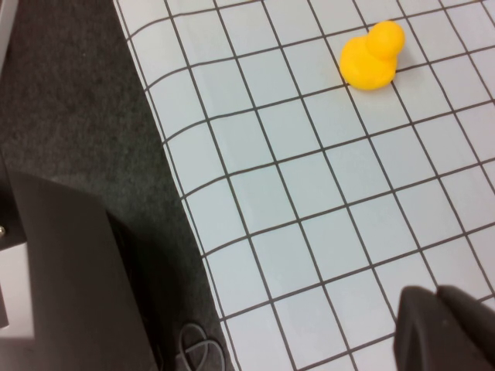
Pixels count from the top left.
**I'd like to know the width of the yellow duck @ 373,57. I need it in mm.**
44 millimeters.

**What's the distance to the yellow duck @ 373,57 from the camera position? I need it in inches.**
14.8 inches.

